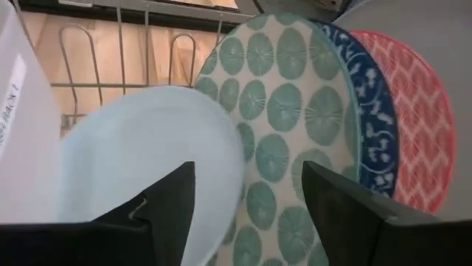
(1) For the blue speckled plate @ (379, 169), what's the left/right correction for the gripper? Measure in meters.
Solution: 0.067 m right.
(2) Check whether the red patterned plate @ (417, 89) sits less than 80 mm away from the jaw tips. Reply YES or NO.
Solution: NO.
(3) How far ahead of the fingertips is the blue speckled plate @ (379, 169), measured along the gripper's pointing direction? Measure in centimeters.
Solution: 1.6 cm.
